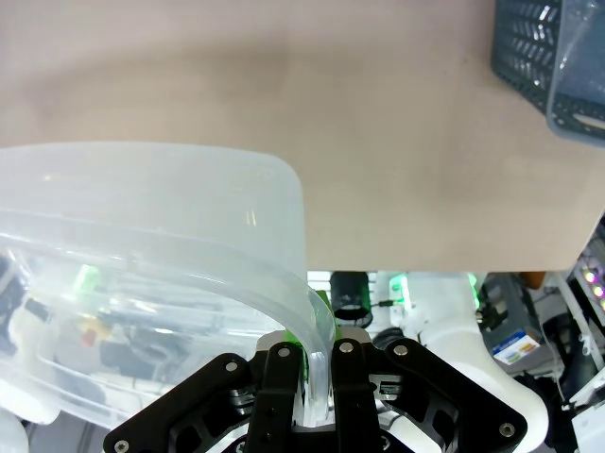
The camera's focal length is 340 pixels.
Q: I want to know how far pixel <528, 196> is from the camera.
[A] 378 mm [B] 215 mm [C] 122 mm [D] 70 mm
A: [A]
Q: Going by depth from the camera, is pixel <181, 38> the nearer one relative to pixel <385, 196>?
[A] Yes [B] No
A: [A]
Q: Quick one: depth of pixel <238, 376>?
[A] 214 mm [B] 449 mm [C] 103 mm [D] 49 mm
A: [C]
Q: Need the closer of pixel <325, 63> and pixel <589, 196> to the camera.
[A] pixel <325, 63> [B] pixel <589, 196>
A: [A]
